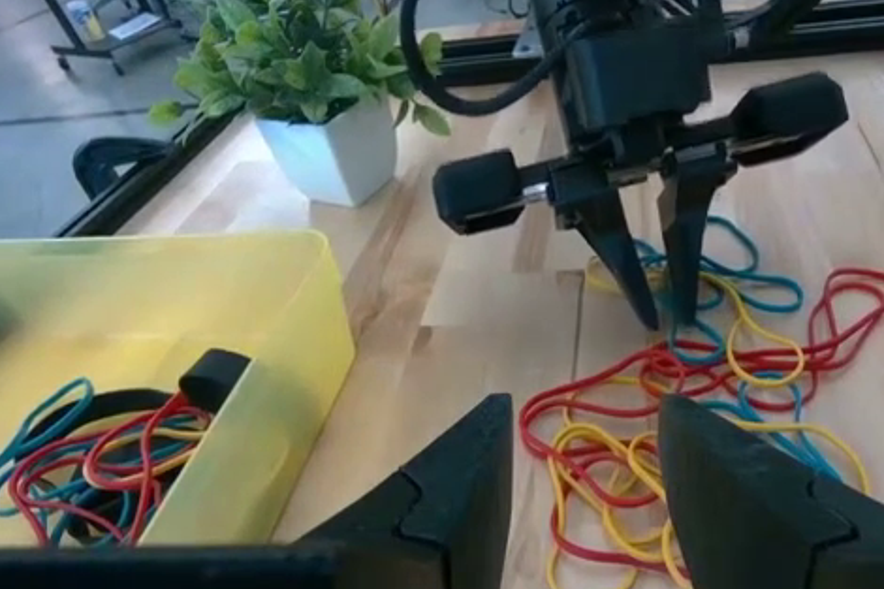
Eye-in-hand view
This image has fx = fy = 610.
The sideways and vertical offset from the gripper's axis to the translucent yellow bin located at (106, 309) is 25.5 cm left and 6.0 cm down.
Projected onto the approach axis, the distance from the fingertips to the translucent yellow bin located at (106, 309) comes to 22.9 cm.
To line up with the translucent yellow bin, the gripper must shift left.
